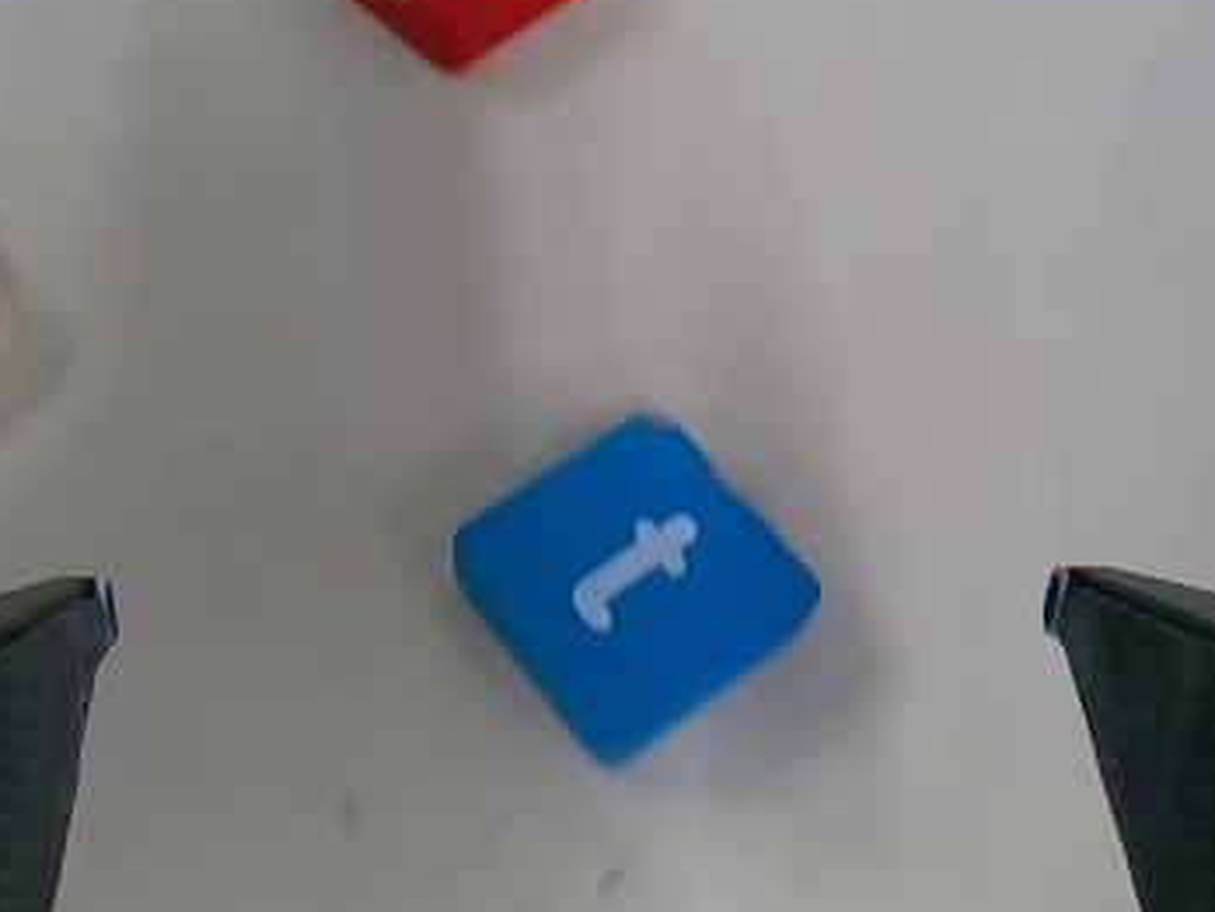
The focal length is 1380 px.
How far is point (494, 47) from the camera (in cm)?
20.8
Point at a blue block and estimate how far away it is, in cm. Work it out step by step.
Location: (623, 574)
Edge pixels: (548, 468), (720, 688)
Span in the image = √((720 - 548)² + (688 - 468)²) = 279 px
True span ≈ 3.3 cm
Distance = focal length · true span / span in the image = 1380 · 3.3 / 279 = 16.3 cm
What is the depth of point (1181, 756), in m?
0.087
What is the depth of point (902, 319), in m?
0.178
